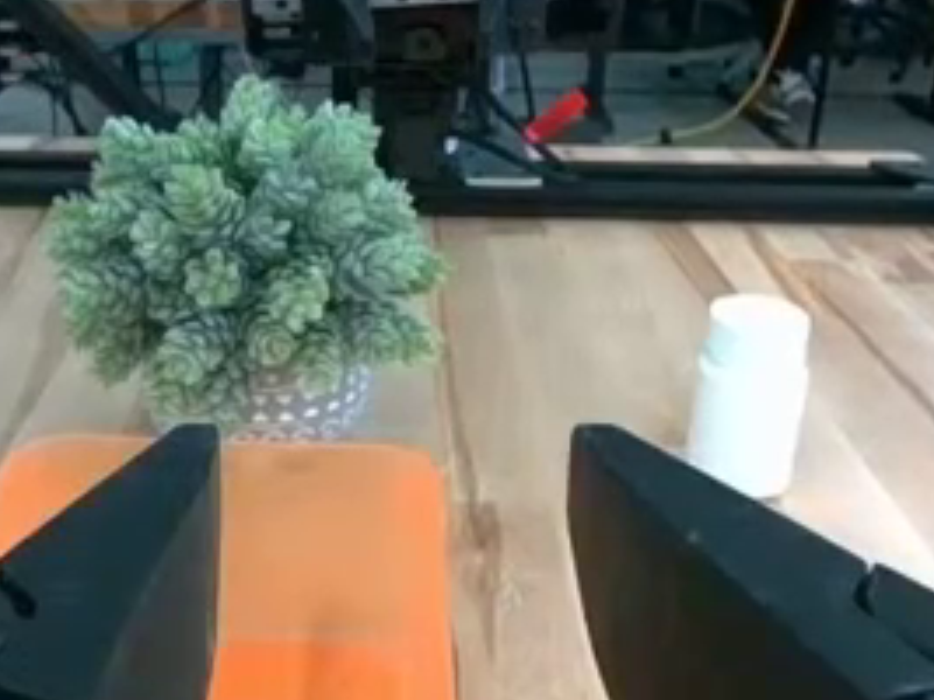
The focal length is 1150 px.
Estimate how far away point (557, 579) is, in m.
0.392
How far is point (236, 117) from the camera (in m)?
0.434
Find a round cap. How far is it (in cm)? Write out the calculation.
Pixel: (757, 327)
Edges: (711, 330), (809, 330)
Span in the image = 809 - 711 = 98 px
Actual span ≈ 3.5 cm
Distance = focal length * actual span / span in the image = 1150 * 3.5 / 98 = 41.1 cm
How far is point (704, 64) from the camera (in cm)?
409.0
